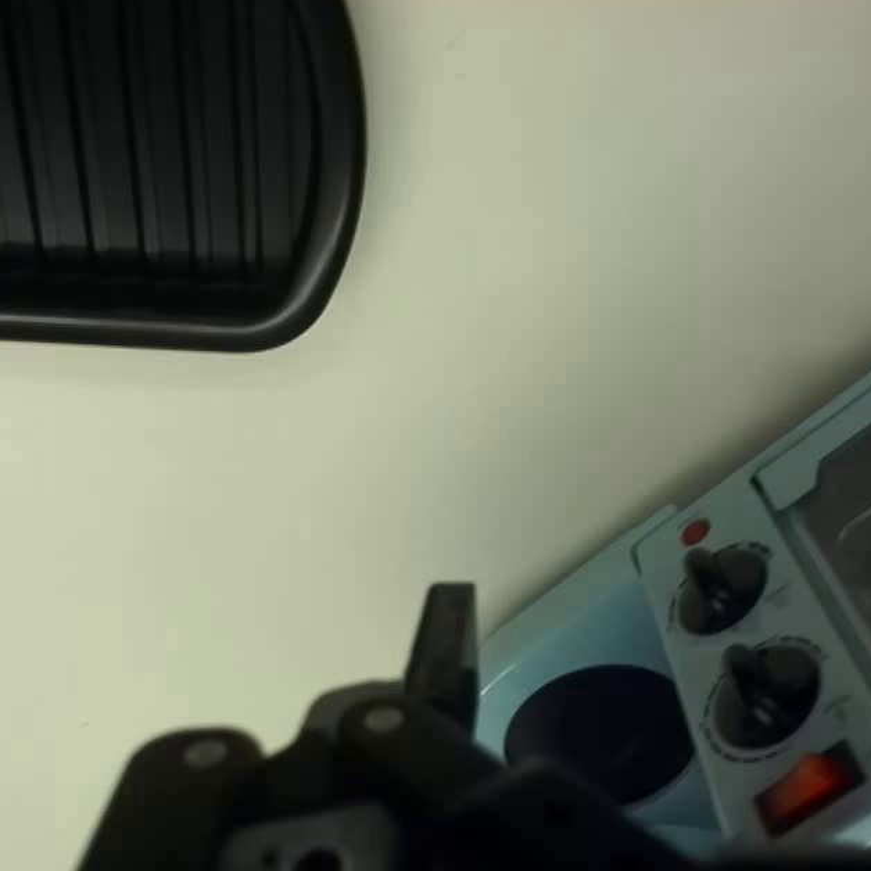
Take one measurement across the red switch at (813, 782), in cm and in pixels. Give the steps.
Actual size ~ 2.8 cm
Edges: (762, 818), (848, 759)
Size in the image = sqrt((848 - 762)**2 + (818 - 759)**2) = 104 px
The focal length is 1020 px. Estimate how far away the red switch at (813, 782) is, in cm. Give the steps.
Depth = focal length * actual size / size in the image = 1020 * 2.8 / 104 = 27.5 cm
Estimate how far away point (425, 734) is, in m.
0.11
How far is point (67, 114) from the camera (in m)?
0.33
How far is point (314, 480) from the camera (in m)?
0.41
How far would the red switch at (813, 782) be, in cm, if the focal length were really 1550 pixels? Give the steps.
Depth = focal length * actual size / size in the image = 1550 * 2.8 / 104 = 41.7 cm
